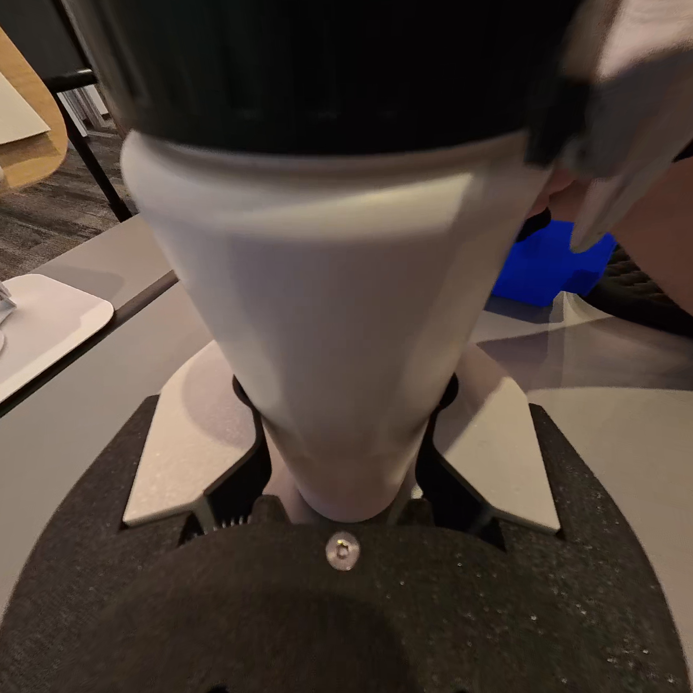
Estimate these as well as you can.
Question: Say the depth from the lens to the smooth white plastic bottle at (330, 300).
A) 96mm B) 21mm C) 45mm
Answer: C) 45mm

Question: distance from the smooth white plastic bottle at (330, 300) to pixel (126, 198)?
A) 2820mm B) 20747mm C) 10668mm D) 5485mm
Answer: A) 2820mm

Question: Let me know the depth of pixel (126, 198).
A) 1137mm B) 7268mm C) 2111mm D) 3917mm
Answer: C) 2111mm

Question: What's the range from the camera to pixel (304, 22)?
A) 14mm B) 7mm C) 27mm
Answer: C) 27mm

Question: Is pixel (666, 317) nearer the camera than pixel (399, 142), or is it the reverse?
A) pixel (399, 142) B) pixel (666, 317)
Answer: A) pixel (399, 142)

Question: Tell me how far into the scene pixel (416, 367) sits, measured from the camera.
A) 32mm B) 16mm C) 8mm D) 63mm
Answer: D) 63mm

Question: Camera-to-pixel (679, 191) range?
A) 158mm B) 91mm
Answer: A) 158mm

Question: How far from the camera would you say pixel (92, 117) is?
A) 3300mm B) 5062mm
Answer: A) 3300mm

